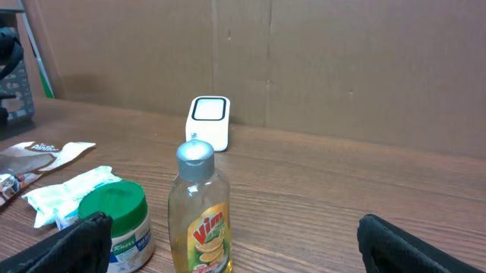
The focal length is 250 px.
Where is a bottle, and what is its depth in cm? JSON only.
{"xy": [200, 227], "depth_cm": 21.2}
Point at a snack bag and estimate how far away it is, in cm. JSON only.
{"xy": [33, 158], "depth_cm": 49.6}
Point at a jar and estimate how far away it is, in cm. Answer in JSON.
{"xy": [117, 199], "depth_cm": 26.2}
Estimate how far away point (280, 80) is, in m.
0.59
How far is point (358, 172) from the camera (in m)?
0.46
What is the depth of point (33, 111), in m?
0.62
